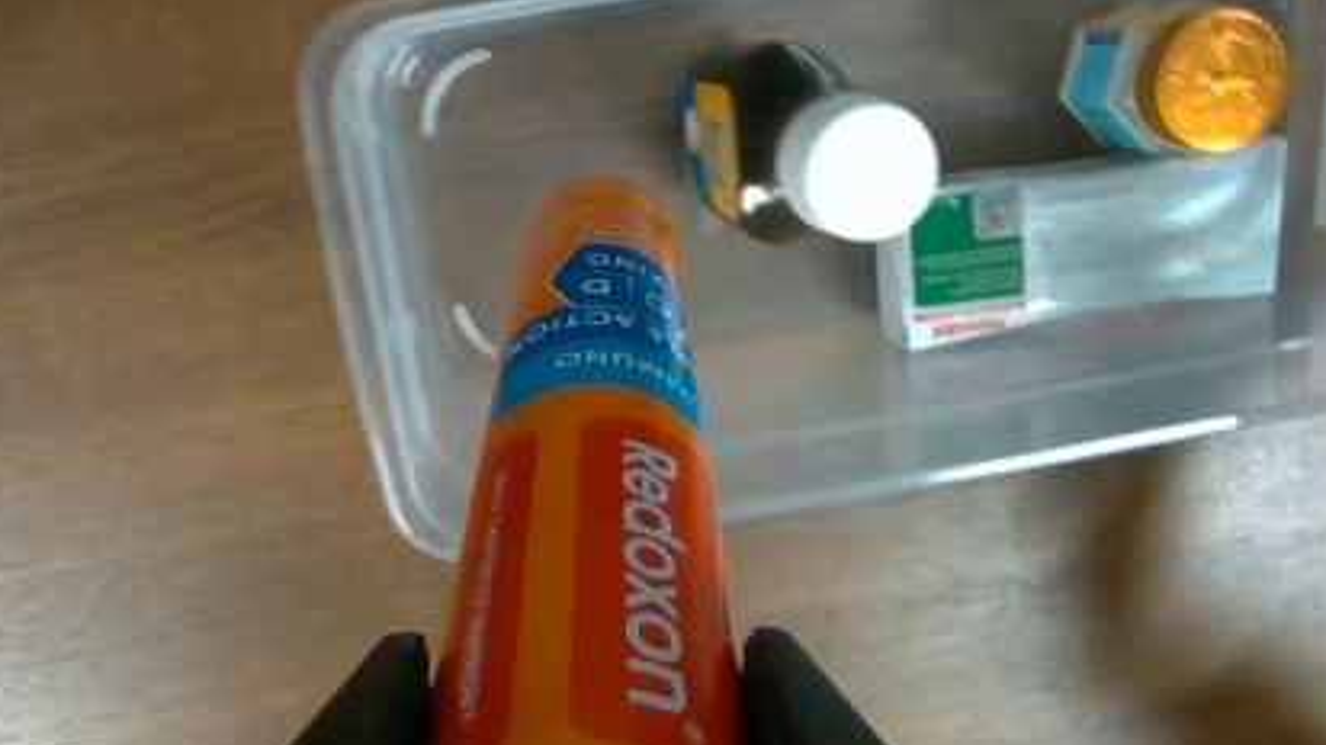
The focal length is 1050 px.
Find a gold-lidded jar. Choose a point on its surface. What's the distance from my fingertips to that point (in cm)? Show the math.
Where the fingertips would meet: at (586, 686), depth ~ 9.5 cm
Gold-lidded jar: at (1176, 69), depth ~ 28.4 cm
Forward = object depth - fingertip depth = 28.4 - 9.5 = 18.9 cm
Right of the fingertips ~ 16.0 cm
Down from the fingertips ~ -10.2 cm
Total distance = sqrt(forward**2 + right**2 + down**2) = sqrt(18.9**2 + 16.0**2 + (-10.2)**2) = 26.8 cm
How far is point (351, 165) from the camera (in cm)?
22.8
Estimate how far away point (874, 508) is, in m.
0.377
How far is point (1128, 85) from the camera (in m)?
0.297
